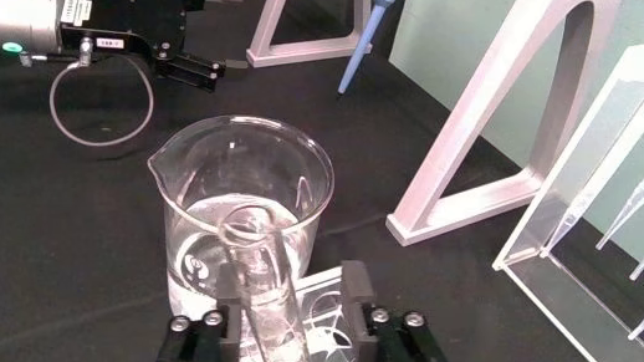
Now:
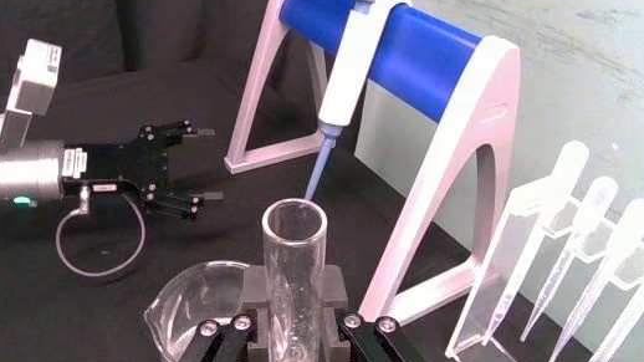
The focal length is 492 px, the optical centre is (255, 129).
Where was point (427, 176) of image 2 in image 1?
[508, 36]
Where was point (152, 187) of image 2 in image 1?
[165, 45]
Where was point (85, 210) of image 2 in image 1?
[85, 64]
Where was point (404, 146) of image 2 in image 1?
[437, 78]
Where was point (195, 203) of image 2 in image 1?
[215, 69]
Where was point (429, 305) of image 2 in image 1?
[476, 213]
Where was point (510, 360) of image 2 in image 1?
[570, 278]
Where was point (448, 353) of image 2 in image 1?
[496, 266]
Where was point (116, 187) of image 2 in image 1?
[123, 43]
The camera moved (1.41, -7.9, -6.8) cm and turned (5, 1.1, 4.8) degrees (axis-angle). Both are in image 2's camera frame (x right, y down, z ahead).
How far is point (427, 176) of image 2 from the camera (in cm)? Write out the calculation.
In image 1: (508, 36)
Lens distortion: small
Corrected for the turn = (508, 36) rotated by (-5, -1.1, -4.8) degrees = (486, 61)
Parallax in y = 61 − 176 = -115 px
Pixels from centre = 61 − 129 = -68 px
Depth = (focal length × move down − pixels from centre × move ahead) / parallax = (492 × (-7.9) − (-68) × (-6.8)) / (-115) = (-3886.8 − 462.4) / (-115) = -4349.2 / (-115) = 37.8 cm
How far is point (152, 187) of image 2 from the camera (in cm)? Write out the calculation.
In image 1: (165, 45)
Lens distortion: small
Corrected for the turn = (165, 45) rotated by (-5, -1.1, -4.8) degrees = (151, 96)
Parallax in y = 96 − 187 = -91 px
Pixels from centre = 96 − 129 = -33 px
Depth = (focal length × move down − pixels from centre × move ahead) / parallax = (492 × (-7.9) − (-33) × (-6.8)) / (-91) = (-3886.8 − 224.4) / (-91) = -4111.2 / (-91) = 45.2 cm
